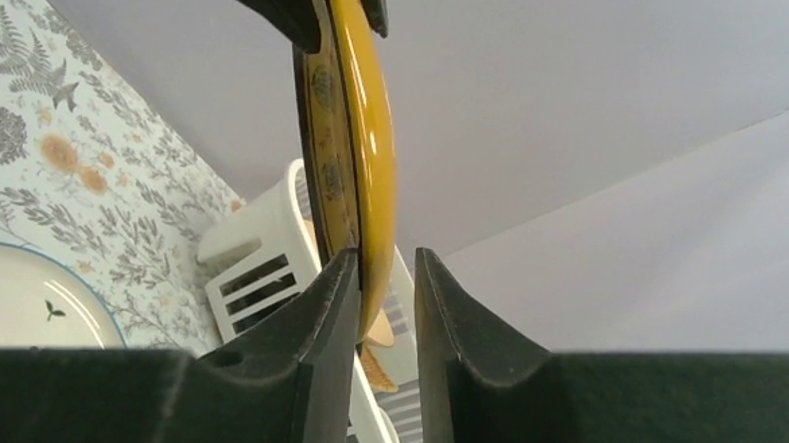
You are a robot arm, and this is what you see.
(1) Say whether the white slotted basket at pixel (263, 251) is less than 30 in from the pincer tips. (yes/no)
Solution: Yes
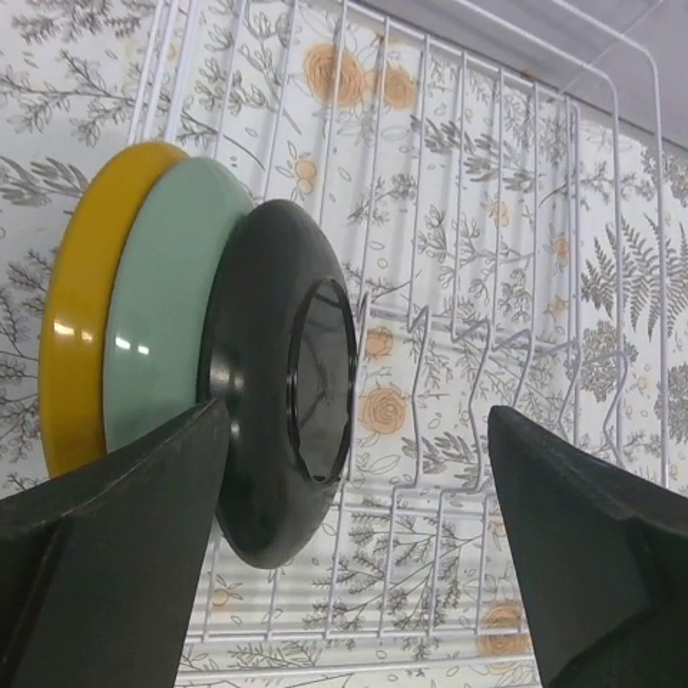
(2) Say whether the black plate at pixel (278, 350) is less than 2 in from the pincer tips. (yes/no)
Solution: Yes
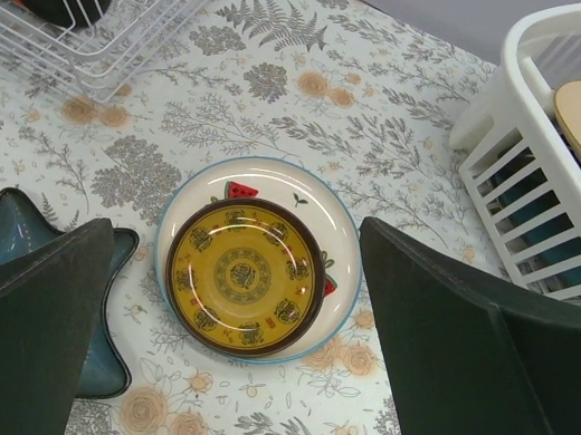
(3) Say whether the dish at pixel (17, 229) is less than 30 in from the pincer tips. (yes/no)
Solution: Yes
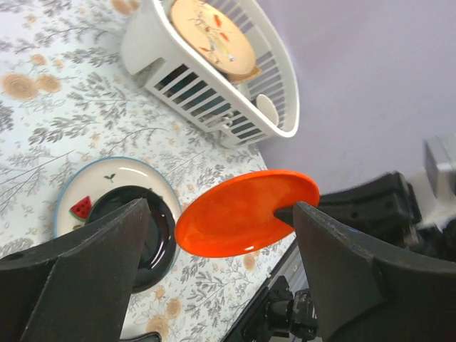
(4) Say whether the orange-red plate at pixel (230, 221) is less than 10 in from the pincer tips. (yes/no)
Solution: Yes
